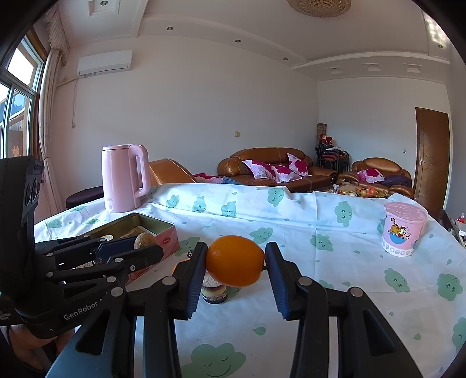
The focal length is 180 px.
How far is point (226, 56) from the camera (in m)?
2.336
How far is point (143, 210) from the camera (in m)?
0.510
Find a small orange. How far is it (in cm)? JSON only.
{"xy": [233, 259], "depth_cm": 10.3}
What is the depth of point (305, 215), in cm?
38.7
